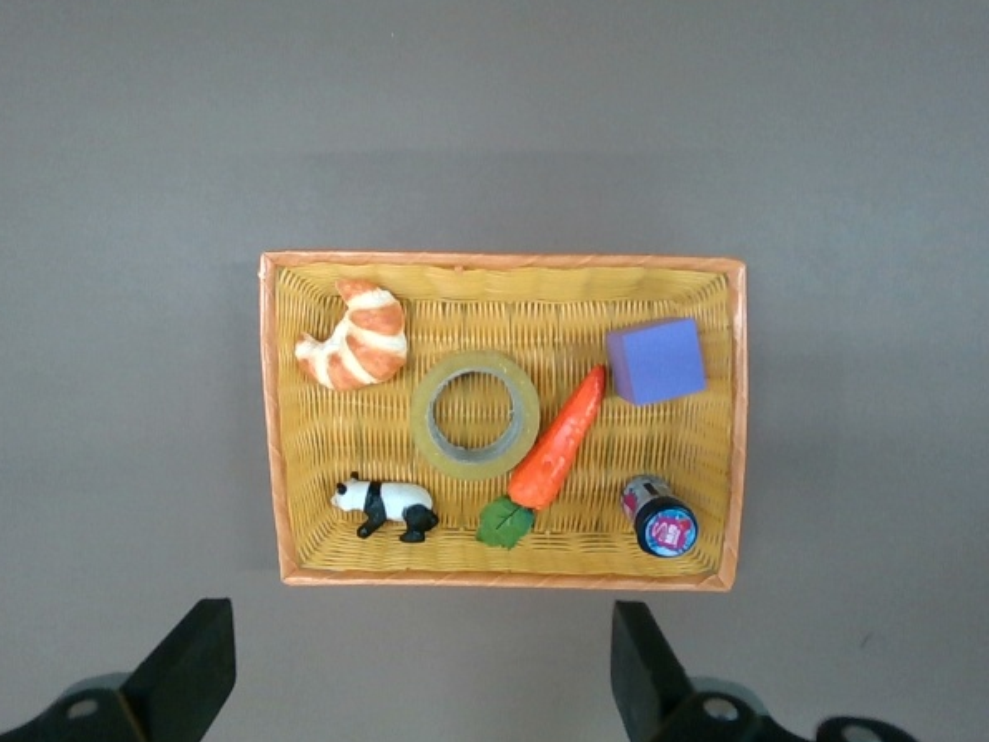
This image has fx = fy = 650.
fingertip-to-basket at 541,307 displacement: right by 8.0 centimeters; up by 10.6 centimeters; forward by 42.9 centimeters
the tape at 463,463 side relative to gripper (left/right): right
gripper advance needed to reach the tape at 463,463: 39.0 centimeters
